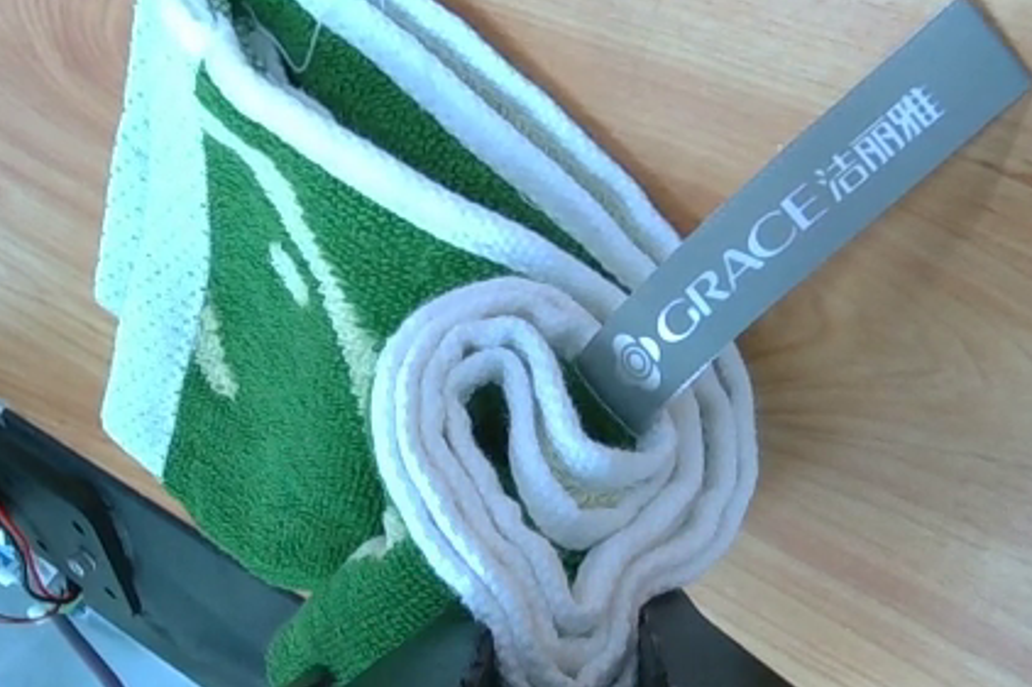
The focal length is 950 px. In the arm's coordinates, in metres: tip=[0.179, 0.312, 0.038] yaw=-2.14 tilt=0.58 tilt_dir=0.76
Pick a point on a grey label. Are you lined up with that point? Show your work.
Grey label: at (937, 94)
Going straight down, the gripper lands at: (654, 467)
Gap right in the image: about 0.034 m
Gap up in the image: about 0.075 m
Image right, in the arm's axes = (cos(yaw), sin(yaw)) = (cos(-2.14), sin(-2.14)) = (-0.539, -0.842)
Image up, in the arm's axes = (-sin(yaw), cos(yaw)) = (0.842, -0.539)
Move = gap right * image right + gap up * image up = 0.034 * (-0.539, -0.842) + 0.075 * (0.842, -0.539) = (0.045, -0.069) m
Target = tip + move = (0.179, 0.312) + (0.045, -0.069) = (0.224, 0.243) m
Distance to move = sqrt(0.045^2 + (-0.069)^2) = 0.082 m
Lined up (within 0.02 m)? 0.082 >= 0.02, so no
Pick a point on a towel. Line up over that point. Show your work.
Towel: at (372, 243)
Going straight down, the gripper lands at: (654, 467)
Gap right in the image: about -0.032 m
Gap up in the image: about 0.047 m
Image right, in the arm's axes = (cos(yaw), sin(yaw)) = (cos(-2.14), sin(-2.14)) = (-0.539, -0.842)
Image up, in the arm's axes = (-sin(yaw), cos(yaw)) = (0.842, -0.539)
Move = gap right * image right + gap up * image up = -0.032 * (-0.539, -0.842) + 0.047 * (0.842, -0.539) = (0.057, 0.002) m
Target = tip + move = (0.179, 0.312) + (0.057, 0.002) = (0.236, 0.314) m
Distance to move = sqrt(0.057^2 + 0.002^2) = 0.057 m
Already lined up (within 0.02 m)? 0.057 >= 0.02, so no
